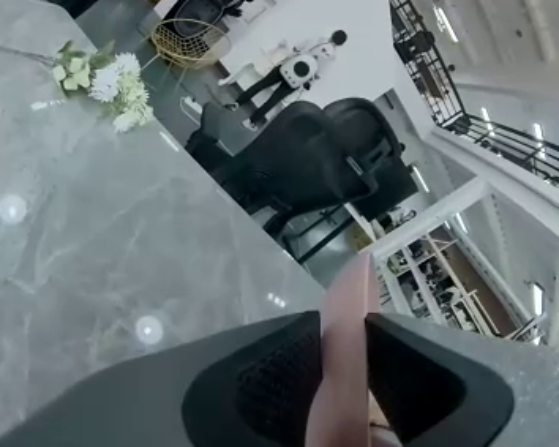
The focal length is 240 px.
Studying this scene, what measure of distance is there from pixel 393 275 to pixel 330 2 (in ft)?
13.92

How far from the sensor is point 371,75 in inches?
114.51

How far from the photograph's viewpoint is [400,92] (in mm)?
4037

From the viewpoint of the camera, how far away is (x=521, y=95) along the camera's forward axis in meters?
2.80

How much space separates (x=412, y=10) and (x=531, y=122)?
3458 millimetres

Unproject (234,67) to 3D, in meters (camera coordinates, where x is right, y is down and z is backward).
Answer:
(-0.733, -2.165, -3.033)

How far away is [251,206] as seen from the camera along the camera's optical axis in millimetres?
905

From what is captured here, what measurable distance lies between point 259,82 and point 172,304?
3383 mm

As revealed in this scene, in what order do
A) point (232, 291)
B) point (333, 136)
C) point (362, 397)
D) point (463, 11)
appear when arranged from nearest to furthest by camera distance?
point (362, 397) < point (232, 291) < point (333, 136) < point (463, 11)

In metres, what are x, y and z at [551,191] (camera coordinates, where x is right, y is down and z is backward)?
(3.209, -0.301, -1.662)

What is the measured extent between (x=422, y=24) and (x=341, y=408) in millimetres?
5834

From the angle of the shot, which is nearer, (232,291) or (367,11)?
(232,291)

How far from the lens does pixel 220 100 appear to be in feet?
9.19

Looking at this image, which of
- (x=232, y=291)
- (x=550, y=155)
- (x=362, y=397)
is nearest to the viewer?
(x=362, y=397)

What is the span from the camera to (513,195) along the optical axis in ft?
7.06

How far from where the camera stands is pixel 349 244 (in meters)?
3.87

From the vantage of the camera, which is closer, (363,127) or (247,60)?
(363,127)

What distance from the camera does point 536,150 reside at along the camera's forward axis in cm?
221.6

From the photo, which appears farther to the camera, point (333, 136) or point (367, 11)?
point (367, 11)

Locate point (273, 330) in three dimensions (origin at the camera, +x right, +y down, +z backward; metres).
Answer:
(-0.003, 0.041, -0.089)

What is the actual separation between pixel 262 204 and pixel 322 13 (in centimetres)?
318.7

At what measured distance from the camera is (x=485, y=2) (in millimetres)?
2606

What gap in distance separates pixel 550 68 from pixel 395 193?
551.6 cm
